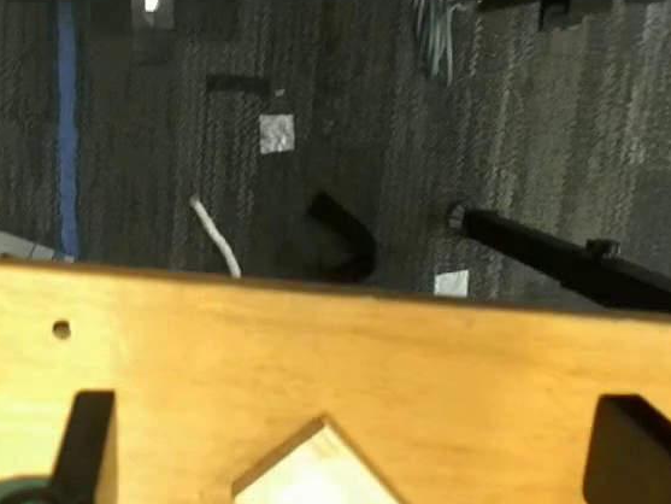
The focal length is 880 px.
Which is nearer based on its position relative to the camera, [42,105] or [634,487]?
[634,487]

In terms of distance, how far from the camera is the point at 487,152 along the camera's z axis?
1.294 metres

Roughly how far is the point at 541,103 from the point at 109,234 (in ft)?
2.052

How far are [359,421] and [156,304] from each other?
0.104 m

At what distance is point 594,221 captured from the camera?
134.6cm

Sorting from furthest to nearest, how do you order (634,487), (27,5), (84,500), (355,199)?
(355,199)
(27,5)
(634,487)
(84,500)

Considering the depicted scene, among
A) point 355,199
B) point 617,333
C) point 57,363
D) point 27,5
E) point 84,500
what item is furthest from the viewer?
point 355,199

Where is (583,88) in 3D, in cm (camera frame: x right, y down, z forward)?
(33.2, -22.1, 130.2)

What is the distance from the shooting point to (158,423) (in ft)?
1.242

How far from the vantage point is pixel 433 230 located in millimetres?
1302

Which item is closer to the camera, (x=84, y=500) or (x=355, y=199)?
(x=84, y=500)

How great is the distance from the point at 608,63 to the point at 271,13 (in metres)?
0.468

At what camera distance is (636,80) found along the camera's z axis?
131.4 cm

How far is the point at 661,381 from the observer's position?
16.15 inches

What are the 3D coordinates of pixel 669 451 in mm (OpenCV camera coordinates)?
(50, 31, 144)

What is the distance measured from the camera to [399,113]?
125.9cm

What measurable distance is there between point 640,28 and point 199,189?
634mm

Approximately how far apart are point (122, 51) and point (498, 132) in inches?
20.83

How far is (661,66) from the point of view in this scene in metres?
1.317

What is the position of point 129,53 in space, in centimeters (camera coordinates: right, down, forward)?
(-27.6, -26.6, 117.3)

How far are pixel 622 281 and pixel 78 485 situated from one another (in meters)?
0.796

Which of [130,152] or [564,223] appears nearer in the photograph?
[130,152]

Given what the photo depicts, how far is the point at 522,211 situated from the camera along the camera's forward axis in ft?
4.337
